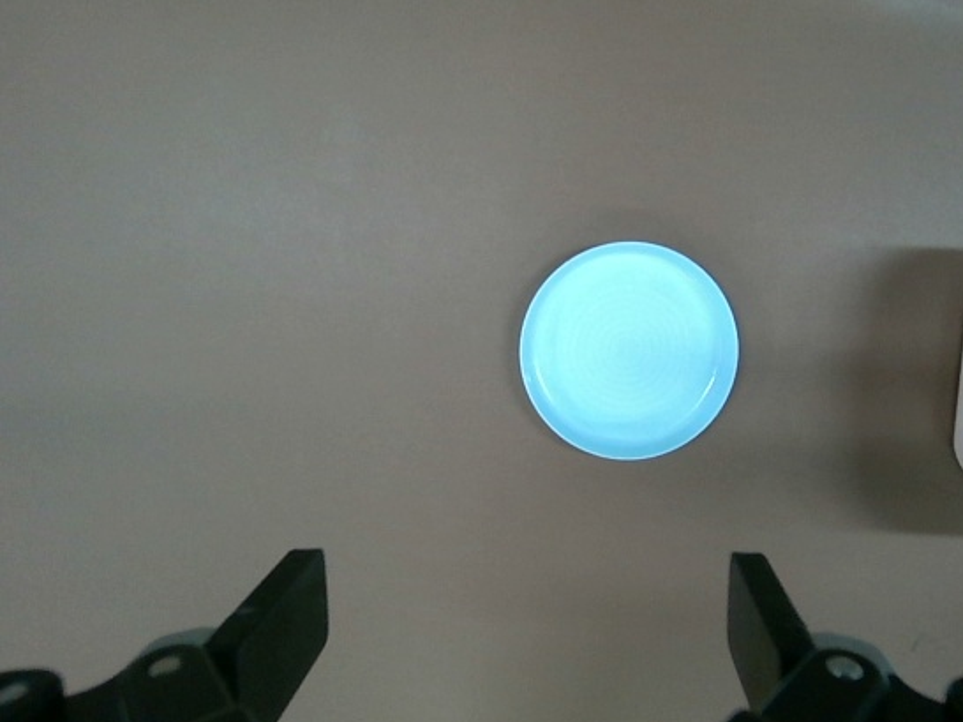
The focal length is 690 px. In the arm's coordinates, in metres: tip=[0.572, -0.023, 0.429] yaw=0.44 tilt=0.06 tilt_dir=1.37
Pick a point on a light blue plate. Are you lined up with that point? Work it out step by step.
Light blue plate: pixel (628, 332)
Spot straight below the gripper: (541, 385)
Error right in the image ≈ 0.077 m
Error up in the image ≈ 0.043 m
Image right, in the arm's axes = (cos(yaw), sin(yaw)) = (cos(0.44), sin(0.44)) = (0.905, 0.426)
Image up, in the arm's axes = (-sin(yaw), cos(yaw)) = (-0.426, 0.905)
Move = error right × image right + error up × image up = 0.077 × (0.905, 0.426) + 0.043 × (-0.426, 0.905) = (0.051, 0.072) m
Target = tip + move = (0.572, -0.023) + (0.051, 0.072) = (0.623, 0.049) m
Length of the move = √(0.051² + 0.072²) = 0.088 m
Lined up (within 0.02 m)? 0.088 ≥ 0.02, so no
